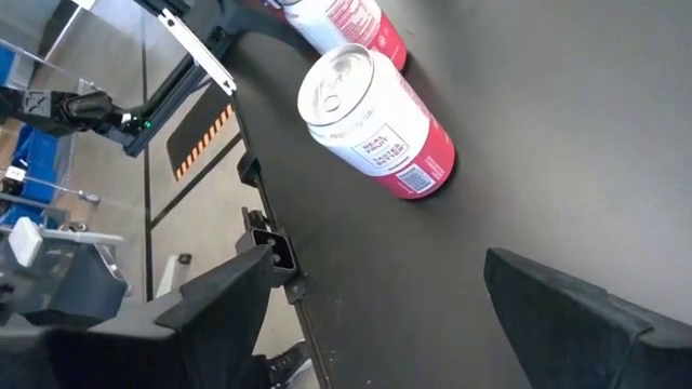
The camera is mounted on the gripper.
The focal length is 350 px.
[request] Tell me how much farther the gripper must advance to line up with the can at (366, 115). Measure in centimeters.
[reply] approx. 10.4 cm
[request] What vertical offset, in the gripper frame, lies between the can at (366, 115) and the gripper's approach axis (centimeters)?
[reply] 3.0 cm up
